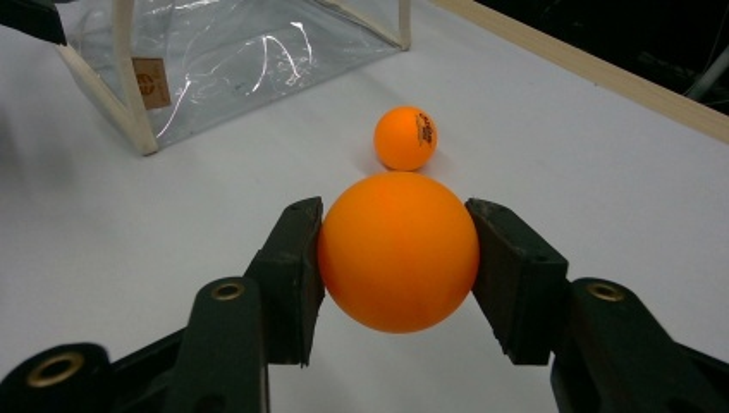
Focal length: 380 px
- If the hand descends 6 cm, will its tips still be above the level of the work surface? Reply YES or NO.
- YES
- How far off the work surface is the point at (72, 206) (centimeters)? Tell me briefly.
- It's 0.0 cm up.
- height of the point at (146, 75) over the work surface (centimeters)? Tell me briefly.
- It's 4.2 cm up.
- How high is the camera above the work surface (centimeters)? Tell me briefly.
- The camera is at 17.0 cm.
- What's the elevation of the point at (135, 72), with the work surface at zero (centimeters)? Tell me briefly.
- Its height is 4.6 cm.
